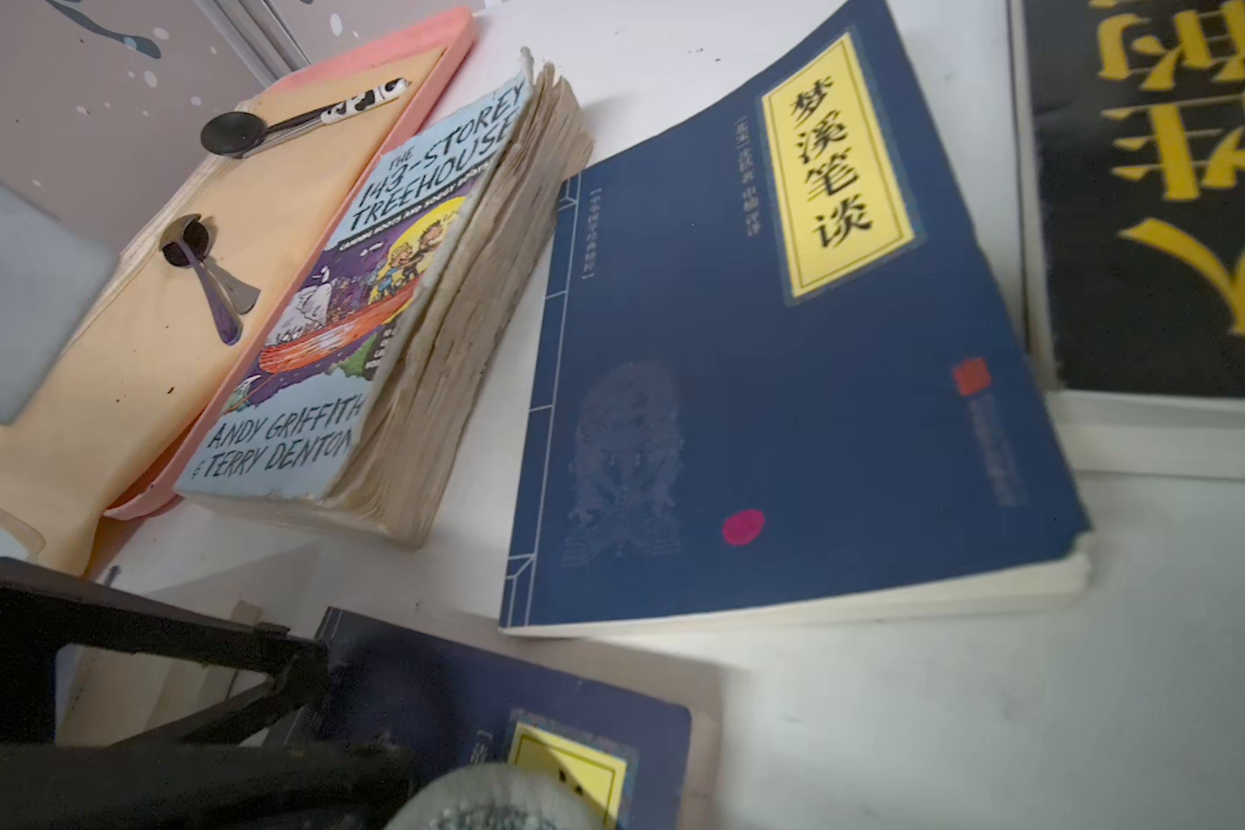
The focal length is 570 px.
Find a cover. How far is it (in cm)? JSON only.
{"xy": [276, 449], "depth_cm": 18.2}
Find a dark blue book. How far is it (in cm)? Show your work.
Position in the image: (791, 445)
Opposite edges: (522, 463), (992, 280)
Span in the image = sqrt((992 - 522)**2 + (463 - 280)**2) = 504 px
Physical span ~ 11.1 cm
Depth = focal length * physical span / span in the image = 570 * 11.1 / 504 = 12.6 cm
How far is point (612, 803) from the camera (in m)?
0.097
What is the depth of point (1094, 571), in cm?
9.0
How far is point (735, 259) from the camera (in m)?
0.149
